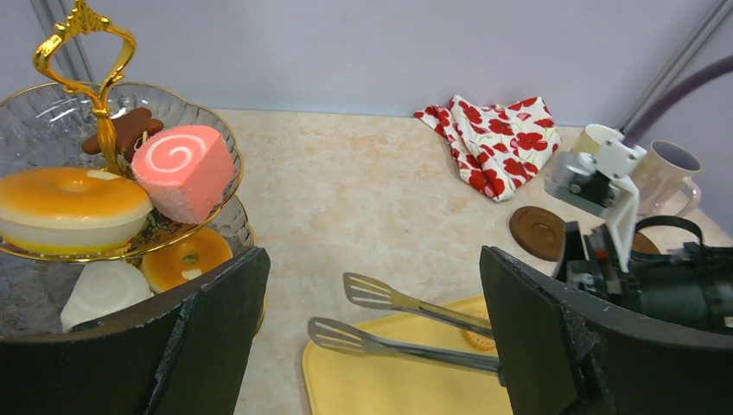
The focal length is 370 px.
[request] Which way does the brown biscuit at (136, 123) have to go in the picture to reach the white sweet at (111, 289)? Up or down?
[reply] Down
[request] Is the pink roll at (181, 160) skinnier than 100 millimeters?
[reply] Yes
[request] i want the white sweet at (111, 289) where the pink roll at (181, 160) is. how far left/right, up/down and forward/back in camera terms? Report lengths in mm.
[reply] Right: 72 millimeters / up: 86 millimeters / back: 41 millimeters
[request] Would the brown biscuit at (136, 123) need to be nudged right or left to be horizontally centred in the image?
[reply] Right
